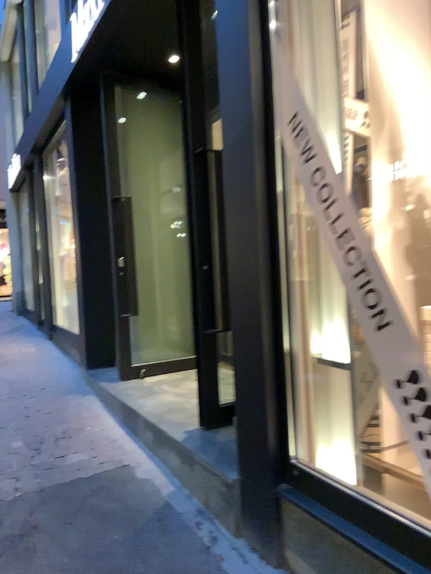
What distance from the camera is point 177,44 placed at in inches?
121

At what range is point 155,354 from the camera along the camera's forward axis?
14.3ft

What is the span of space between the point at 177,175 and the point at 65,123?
4.83 feet

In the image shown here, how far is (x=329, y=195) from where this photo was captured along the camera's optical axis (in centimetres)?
159

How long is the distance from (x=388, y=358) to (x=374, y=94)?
1.64m

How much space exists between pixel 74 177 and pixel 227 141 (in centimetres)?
317

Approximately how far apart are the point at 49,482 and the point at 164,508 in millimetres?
727

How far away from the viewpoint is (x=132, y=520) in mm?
2170

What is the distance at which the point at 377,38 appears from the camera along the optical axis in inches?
85.9

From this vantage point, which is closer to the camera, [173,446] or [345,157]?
[345,157]

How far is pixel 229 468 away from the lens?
2072 millimetres

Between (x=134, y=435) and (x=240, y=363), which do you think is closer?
(x=240, y=363)

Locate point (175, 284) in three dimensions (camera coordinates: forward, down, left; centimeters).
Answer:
(434, 4, 36)

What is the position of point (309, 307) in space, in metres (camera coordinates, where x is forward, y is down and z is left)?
(1.81, 0.10, -0.36)

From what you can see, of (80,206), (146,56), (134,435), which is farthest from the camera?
(80,206)

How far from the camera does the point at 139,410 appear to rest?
3.09 metres

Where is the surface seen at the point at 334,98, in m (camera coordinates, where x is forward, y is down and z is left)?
(3.04, -1.16, -0.76)

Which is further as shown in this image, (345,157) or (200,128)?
(200,128)

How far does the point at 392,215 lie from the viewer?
218cm

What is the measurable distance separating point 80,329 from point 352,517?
3.61m

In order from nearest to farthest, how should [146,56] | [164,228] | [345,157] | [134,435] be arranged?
[345,157]
[134,435]
[146,56]
[164,228]

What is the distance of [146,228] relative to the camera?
4324mm

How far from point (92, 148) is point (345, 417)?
129 inches
